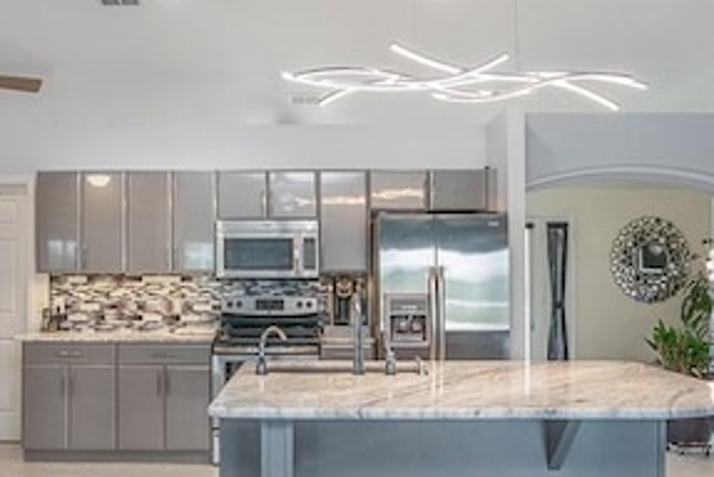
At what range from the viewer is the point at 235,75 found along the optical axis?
5857mm

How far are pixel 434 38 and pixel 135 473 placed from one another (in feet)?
12.7

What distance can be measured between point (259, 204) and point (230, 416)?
3.52 meters

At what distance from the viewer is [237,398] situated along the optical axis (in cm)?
230

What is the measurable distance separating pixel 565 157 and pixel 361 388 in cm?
345

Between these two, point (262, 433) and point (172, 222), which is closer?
point (262, 433)

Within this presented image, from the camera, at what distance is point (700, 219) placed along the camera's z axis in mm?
8638

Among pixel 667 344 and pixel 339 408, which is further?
pixel 667 344

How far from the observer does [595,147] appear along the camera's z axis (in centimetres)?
532

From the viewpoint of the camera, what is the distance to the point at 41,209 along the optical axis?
18.0 feet

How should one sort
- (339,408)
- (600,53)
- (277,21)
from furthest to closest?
(600,53) > (277,21) > (339,408)

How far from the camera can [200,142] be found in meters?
5.73

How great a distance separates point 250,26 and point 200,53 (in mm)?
672

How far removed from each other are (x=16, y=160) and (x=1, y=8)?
144 centimetres

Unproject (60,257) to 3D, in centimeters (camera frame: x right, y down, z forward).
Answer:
(-242, 16, 546)

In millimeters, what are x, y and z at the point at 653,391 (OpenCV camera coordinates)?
(1024, 538, 2412)

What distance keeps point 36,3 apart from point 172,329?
8.68 feet

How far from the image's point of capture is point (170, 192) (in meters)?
5.53

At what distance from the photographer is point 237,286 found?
5.66 m

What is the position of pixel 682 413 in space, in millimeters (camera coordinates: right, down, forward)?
(1009, 551, 2158)

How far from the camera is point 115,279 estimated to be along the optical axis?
5717 millimetres

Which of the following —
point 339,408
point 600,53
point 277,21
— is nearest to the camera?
point 339,408

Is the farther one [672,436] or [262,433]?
[672,436]
